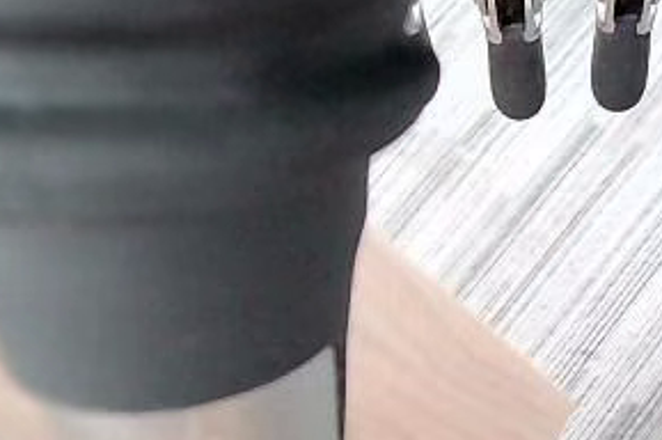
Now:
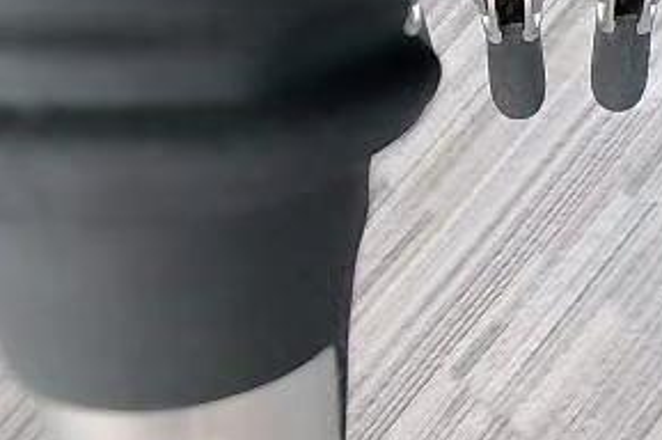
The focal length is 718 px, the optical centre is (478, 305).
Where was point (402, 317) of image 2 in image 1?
[622, 227]
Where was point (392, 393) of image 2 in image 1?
[620, 289]
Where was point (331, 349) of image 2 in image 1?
on the gripper
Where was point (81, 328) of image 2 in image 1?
on the gripper
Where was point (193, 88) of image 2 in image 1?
on the gripper
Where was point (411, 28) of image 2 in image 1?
on the gripper
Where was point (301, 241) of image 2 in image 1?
on the gripper
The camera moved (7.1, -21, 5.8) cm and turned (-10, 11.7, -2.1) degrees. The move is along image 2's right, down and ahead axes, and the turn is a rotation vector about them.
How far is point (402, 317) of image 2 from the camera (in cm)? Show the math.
In image 1: (622, 227)
Lens distortion: small
With the camera's turn undone = (622, 227) rotated by (10, -11.7, 2.1) degrees = (481, 102)
Shift in y = 102 - 317 = -215 px
Pixels from centre = 102 - 305 = -203 px
Depth = (focal length * move down - pixels from centre * move ahead) / shift = (718 * (-21) - (-203) * 5.8) / (-215) = (-15078 - (-1177.4)) / (-215) = -13900.6 / (-215) = 64.7 cm
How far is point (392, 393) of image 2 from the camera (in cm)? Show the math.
In image 1: (620, 289)
Lens distortion: small
With the camera's turn undone = (620, 289) rotated by (10, -11.7, 2.1) degrees = (475, 166)
Shift in y = 166 - 393 = -227 px
Pixels from centre = 166 - 305 = -139 px
Depth = (focal length * move down - pixels from centre * move ahead) / shift = (718 * (-21) - (-139) * 5.8) / (-227) = (-15078 - (-806.2)) / (-227) = -14271.8 / (-227) = 62.9 cm
